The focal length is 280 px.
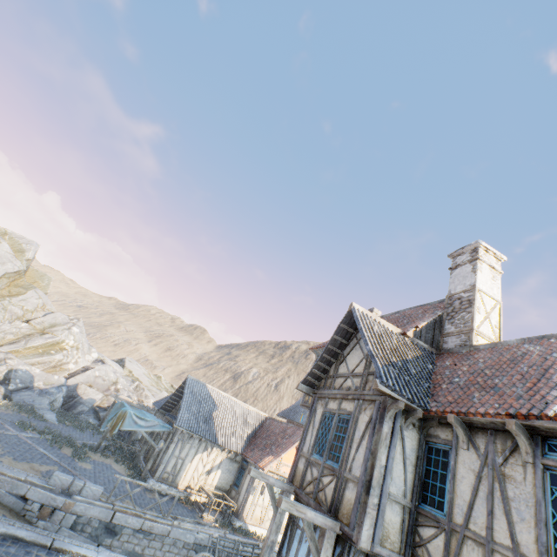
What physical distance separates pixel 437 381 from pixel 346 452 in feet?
10.8

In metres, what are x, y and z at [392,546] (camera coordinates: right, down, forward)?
(2.37, 5.55, 5.76)

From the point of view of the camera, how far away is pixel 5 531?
786cm

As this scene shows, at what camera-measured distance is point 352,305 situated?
9.96 meters

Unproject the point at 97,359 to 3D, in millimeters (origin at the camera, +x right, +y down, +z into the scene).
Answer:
(-20483, 9186, 31438)

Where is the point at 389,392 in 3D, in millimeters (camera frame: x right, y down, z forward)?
(2612, 2694, 6555)

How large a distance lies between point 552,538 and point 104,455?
71.6 feet

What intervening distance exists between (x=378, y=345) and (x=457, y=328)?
13.1 feet

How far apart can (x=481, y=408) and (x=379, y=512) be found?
119 inches

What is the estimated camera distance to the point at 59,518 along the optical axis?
10875 millimetres

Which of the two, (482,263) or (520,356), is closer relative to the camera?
(520,356)

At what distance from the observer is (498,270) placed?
11180mm

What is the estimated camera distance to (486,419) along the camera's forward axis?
214 inches

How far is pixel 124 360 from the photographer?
41.3m

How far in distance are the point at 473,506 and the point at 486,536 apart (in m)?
0.47

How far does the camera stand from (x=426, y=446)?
670 centimetres

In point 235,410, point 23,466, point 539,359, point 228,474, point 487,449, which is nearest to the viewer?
point 487,449

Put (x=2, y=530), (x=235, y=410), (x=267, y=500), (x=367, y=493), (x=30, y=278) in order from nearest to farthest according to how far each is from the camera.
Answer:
(x=367, y=493) < (x=2, y=530) < (x=267, y=500) < (x=235, y=410) < (x=30, y=278)

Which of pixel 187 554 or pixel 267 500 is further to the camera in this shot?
pixel 267 500

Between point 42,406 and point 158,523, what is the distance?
14.7 m

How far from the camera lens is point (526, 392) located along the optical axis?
5.61 m

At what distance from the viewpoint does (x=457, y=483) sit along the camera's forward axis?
566 centimetres

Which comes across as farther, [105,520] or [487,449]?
[105,520]
